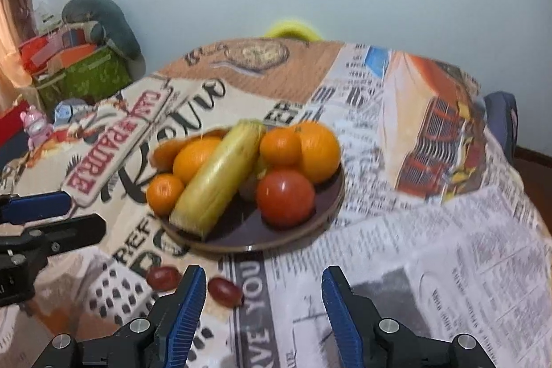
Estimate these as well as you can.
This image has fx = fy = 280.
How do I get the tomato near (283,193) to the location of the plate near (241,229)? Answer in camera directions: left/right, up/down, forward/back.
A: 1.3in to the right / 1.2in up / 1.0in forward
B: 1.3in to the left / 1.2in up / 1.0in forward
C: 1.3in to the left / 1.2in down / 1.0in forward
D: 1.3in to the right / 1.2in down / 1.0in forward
C
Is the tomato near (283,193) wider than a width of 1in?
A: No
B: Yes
B
